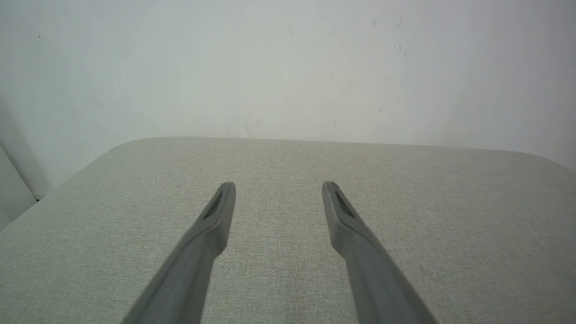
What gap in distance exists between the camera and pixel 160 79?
0.59m

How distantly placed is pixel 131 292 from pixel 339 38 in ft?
1.99

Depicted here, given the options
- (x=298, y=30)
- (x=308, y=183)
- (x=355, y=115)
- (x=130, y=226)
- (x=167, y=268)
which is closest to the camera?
(x=167, y=268)

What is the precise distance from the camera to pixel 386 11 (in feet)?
1.69

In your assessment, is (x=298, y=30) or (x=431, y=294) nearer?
(x=431, y=294)

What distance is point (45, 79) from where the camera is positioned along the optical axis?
583 mm

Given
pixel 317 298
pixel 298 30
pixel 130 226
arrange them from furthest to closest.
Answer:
pixel 298 30
pixel 130 226
pixel 317 298

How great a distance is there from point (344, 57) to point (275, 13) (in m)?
0.20

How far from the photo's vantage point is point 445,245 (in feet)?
0.80

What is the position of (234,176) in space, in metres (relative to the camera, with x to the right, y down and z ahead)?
(-0.081, 0.033, 0.350)

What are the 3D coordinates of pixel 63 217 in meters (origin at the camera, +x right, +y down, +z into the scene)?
(-0.289, 0.080, 0.277)

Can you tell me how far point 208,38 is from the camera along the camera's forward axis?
542 millimetres

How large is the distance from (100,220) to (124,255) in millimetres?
78

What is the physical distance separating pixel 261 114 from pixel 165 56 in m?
0.28

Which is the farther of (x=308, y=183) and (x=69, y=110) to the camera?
(x=69, y=110)

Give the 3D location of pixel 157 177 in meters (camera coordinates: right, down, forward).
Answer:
(-0.205, 0.035, 0.351)

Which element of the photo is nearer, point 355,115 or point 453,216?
point 453,216

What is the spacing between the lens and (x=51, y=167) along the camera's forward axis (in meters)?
0.73

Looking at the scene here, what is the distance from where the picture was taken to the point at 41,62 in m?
0.56

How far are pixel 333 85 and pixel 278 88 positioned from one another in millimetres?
150

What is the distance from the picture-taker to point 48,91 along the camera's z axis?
601 millimetres

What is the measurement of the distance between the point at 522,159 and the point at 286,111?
1.829 ft

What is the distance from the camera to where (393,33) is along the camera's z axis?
53.9 centimetres
